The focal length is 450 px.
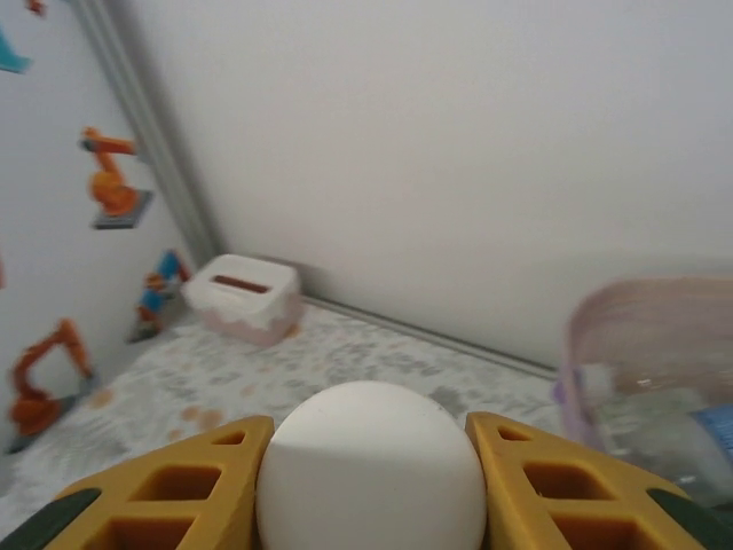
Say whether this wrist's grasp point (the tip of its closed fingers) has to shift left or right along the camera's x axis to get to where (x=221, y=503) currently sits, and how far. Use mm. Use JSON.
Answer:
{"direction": "left", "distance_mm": 21}

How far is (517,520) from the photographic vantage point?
62 millimetres

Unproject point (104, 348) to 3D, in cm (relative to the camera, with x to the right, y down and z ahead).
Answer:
(-49.4, 14.1, 84.2)

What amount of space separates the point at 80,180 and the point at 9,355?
30.0cm

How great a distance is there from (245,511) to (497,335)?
701 millimetres

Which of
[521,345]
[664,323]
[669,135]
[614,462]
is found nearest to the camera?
[614,462]

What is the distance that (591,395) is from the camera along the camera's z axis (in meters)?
0.364

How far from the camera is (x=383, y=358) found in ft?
2.388

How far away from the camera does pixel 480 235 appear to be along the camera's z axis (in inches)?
24.76

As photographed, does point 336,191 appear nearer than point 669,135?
No

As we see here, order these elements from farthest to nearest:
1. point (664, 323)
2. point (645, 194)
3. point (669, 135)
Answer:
point (645, 194) > point (669, 135) > point (664, 323)

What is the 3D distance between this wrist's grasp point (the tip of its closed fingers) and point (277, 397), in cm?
64.2

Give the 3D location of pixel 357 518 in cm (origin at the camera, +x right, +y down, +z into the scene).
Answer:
(-0.2, 3.8, 6.9)

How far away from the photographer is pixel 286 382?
720mm

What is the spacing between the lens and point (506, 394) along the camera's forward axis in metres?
0.639

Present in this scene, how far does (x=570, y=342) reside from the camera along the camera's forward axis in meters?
0.325

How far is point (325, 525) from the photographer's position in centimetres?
6.9

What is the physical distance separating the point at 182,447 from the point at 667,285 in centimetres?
38.9

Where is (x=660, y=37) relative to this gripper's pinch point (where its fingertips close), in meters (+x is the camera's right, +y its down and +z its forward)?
(0.260, -0.245, 0.304)

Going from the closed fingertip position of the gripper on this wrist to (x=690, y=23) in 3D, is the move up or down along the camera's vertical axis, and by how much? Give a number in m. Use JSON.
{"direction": "up", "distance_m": 0.248}

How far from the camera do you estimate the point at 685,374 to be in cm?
38.3

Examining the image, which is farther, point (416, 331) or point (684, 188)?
point (416, 331)

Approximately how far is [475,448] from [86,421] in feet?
2.671

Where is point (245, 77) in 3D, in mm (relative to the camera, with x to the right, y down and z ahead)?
(-187, -301, 687)

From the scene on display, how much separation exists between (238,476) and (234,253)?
1002mm

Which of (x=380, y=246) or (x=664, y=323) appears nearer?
(x=664, y=323)

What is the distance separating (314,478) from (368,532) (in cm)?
1.2
